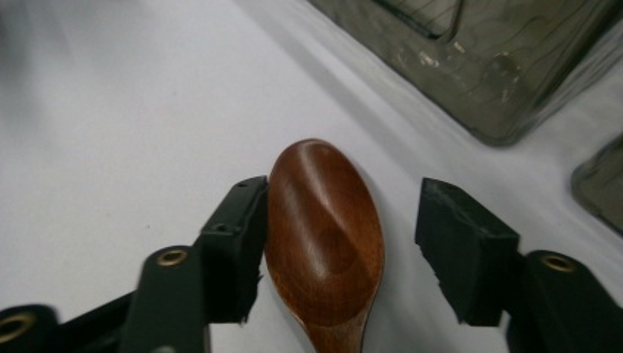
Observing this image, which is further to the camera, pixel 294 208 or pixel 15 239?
pixel 15 239

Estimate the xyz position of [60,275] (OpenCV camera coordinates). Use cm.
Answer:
(-10.5, 4.2, 13.3)

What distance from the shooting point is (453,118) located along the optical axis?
0.426 ft

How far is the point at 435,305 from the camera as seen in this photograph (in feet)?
0.337

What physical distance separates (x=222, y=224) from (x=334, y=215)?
45mm

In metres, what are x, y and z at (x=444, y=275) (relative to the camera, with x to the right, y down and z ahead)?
(0.034, 0.025, 0.081)

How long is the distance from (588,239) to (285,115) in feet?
0.397

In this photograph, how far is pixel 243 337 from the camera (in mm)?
109

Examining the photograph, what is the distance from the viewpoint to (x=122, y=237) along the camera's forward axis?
13.6 centimetres

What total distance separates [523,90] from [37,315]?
126 mm

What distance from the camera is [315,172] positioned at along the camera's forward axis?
0.348ft

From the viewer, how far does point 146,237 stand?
0.438 ft

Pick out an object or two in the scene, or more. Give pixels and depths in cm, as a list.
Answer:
- wooden spoon (323, 237): 10.2 cm

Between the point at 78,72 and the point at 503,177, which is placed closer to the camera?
the point at 503,177

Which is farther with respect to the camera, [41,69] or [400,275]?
[41,69]

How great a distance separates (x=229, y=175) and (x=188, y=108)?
0.160 ft

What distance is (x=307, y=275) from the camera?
99 millimetres

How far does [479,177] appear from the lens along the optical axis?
118 millimetres
